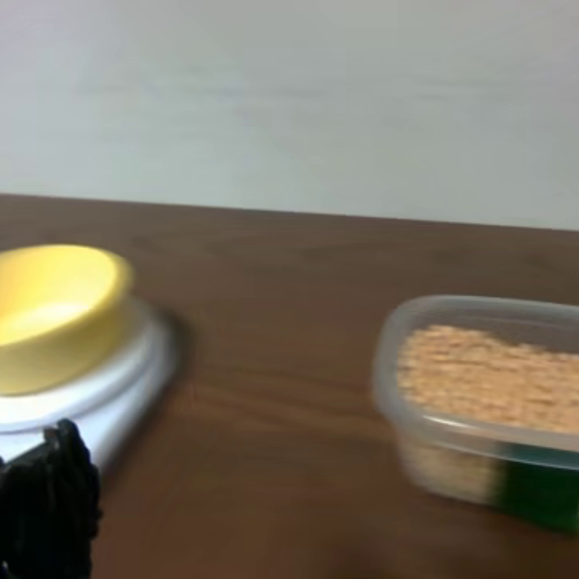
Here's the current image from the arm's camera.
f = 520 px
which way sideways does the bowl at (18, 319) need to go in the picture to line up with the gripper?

right

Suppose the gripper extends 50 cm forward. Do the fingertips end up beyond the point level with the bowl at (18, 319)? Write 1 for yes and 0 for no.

1

